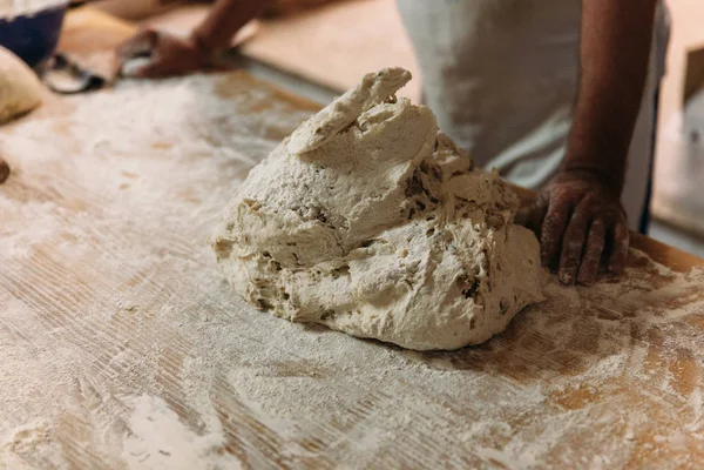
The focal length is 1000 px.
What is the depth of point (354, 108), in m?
1.205
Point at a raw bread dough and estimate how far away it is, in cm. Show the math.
Position in the image: (380, 228)
Edge pixels: (239, 188), (542, 277)
Size in pixels = sqrt((542 - 239)^2 + (277 - 188)^2) = 316 px
Physical size: about 38.0 cm
Distance from the camera = focal length * physical size / size in pixels = 1000 * 38.0 / 316 = 120.3 cm
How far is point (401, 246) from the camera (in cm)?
118.1
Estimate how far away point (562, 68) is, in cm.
159.8
